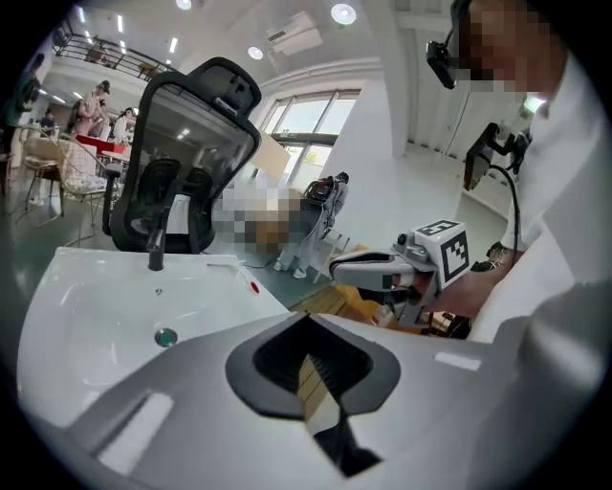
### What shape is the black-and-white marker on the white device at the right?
The marker is square, with a blocky pattern inside it.

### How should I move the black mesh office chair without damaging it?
Hold it firmly by its frame and guide it slowly, rather than pulling on the mesh.

### Give me the range from the camera to point [248, 147].
563mm.

### Estimate, in the real 3D scene, the distance from point [225, 305] to the spot @ [241, 275].
160mm.

### Camera-to-spot @ [241, 275] range?
487mm.

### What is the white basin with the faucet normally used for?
Washing hands

